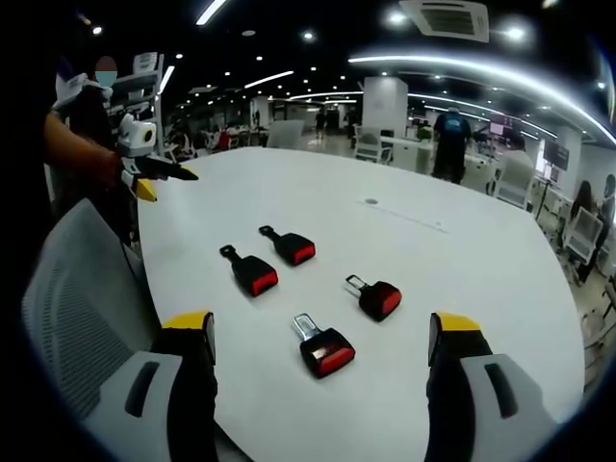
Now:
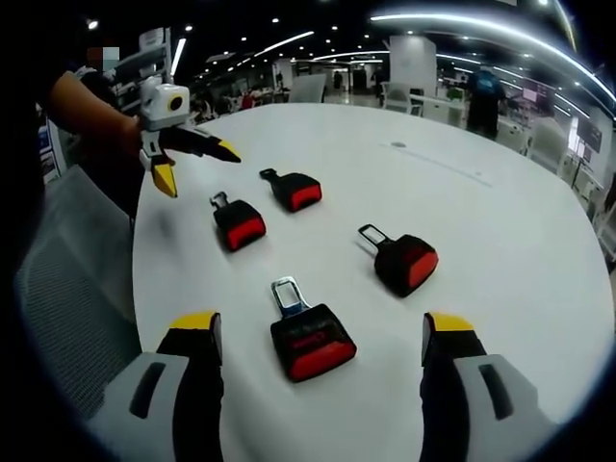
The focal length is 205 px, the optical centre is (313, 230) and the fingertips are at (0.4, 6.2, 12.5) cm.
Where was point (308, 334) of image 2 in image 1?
[325, 346]
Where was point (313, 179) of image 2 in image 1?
[308, 240]
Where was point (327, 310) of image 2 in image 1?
[334, 331]
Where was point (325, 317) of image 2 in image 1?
[334, 334]
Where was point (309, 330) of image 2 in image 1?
[325, 343]
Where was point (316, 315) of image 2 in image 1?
[327, 334]
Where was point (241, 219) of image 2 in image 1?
[259, 273]
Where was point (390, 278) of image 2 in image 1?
[370, 310]
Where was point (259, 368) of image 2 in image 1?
[292, 373]
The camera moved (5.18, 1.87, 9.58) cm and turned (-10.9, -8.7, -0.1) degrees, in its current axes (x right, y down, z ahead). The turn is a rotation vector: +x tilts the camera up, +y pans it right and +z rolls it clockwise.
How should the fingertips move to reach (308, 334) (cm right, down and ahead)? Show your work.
In image 1: (325, 346)
Lens distortion: too large to triangulate
Depth ≈ 12.9 cm
Right of the camera ≈ -0.4 cm
Down from the camera ≈ 7.2 cm
Offset = (right, down, depth) - fingertips = (-0.4, 7.2, 12.9) - (0.4, 6.2, 12.5) = (-0.8, 1.0, 0.4) cm
Between the fingers? maybe
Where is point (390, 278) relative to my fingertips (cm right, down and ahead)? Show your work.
In image 1: (370, 310)
Lens distortion: too large to triangulate
Depth ≈ 18.2 cm
Right of the camera ≈ 7.3 cm
Down from the camera ≈ 4.6 cm
Offset = (right, down, depth) - fingertips = (7.3, 4.6, 18.2) - (0.4, 6.2, 12.5) = (6.9, -1.6, 5.7) cm
Between the fingers? no
